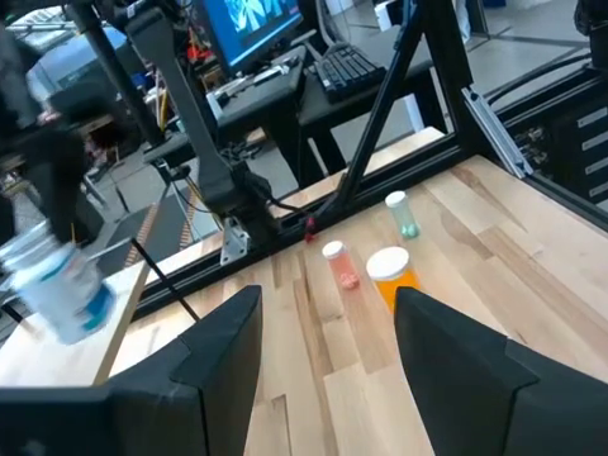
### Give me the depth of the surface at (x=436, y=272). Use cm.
Around 47.1 centimetres

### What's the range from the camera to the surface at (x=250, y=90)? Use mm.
Around 1144 millimetres

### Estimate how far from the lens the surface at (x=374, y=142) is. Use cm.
Around 61.2 centimetres

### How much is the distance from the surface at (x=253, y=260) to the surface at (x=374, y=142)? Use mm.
Around 265 millimetres

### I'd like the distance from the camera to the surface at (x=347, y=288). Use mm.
Around 517 millimetres

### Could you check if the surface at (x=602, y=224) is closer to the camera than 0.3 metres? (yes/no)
No

